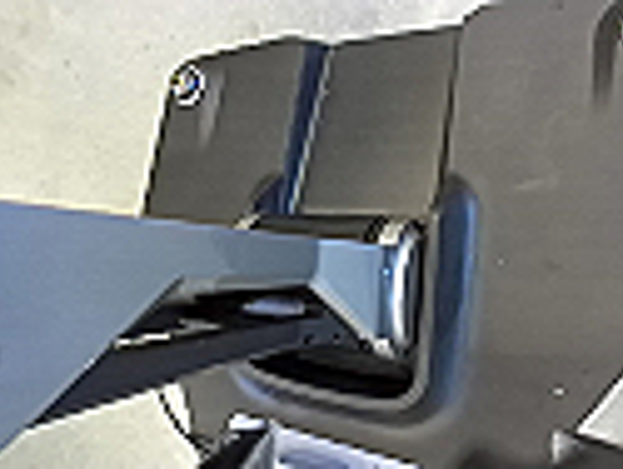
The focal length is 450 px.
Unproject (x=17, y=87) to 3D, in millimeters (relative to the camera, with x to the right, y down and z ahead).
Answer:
(-822, -415, 1345)

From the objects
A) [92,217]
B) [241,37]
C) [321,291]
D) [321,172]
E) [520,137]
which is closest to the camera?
[92,217]

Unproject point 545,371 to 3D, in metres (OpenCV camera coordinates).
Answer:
(0.189, 0.111, 0.347)

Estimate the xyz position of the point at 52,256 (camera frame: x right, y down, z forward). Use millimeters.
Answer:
(-85, 7, 158)

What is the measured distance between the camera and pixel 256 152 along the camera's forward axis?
55.6cm

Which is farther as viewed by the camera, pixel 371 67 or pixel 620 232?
pixel 371 67

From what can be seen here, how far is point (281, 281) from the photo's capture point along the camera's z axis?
0.260 metres

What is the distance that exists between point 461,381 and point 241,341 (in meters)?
0.210

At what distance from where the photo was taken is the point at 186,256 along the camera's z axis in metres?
0.205

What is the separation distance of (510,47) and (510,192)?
0.144m

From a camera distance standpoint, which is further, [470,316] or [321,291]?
[470,316]

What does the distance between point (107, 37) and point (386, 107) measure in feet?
3.068

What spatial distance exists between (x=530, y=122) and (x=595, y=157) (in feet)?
0.207

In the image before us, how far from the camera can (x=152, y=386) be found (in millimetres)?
210

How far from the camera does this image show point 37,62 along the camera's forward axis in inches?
51.41

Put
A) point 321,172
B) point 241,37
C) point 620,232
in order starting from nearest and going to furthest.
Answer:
point 620,232 → point 321,172 → point 241,37

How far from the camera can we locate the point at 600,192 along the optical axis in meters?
0.357

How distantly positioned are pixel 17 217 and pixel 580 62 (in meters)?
0.431

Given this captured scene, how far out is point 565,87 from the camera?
1.260ft

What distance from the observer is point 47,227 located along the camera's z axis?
0.156m

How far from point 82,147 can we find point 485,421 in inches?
45.35

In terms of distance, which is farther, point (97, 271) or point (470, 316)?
point (470, 316)

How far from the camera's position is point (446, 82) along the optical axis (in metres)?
0.478
